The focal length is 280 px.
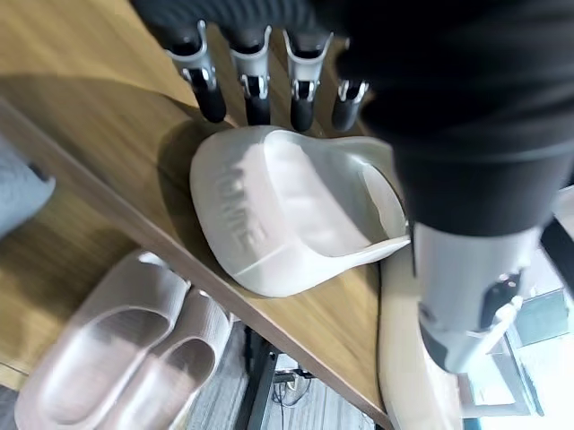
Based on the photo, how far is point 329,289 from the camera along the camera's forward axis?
0.20 meters

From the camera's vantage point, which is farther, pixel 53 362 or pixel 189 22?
pixel 53 362

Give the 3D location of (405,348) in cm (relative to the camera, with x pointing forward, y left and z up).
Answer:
(21.2, -8.5, -9.0)

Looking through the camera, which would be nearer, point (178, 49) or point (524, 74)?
point (524, 74)

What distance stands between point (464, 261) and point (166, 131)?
14.4cm

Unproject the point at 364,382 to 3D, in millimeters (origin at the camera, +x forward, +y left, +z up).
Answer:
(200, -51, -108)

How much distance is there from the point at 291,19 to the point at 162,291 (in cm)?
38.4

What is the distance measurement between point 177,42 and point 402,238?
0.17 m

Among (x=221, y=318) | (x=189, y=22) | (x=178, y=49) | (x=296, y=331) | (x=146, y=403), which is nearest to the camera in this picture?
(x=189, y=22)

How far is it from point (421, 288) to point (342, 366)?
12.0 cm

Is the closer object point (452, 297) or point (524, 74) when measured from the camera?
point (524, 74)

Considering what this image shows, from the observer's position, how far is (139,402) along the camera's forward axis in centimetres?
35.7

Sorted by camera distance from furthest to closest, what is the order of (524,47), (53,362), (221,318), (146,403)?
(221,318)
(146,403)
(53,362)
(524,47)

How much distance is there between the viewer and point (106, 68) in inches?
5.16

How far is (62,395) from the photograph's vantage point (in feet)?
0.98

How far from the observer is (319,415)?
117.7cm

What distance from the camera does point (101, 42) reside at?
0.13m

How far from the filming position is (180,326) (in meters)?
0.40

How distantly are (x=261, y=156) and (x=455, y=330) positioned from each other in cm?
10.1

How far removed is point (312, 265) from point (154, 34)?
104 millimetres

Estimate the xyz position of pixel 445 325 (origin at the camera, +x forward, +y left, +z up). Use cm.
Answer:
(9.2, -4.9, -3.1)

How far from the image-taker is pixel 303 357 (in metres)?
0.17

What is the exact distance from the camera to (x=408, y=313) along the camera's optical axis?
22.7 cm
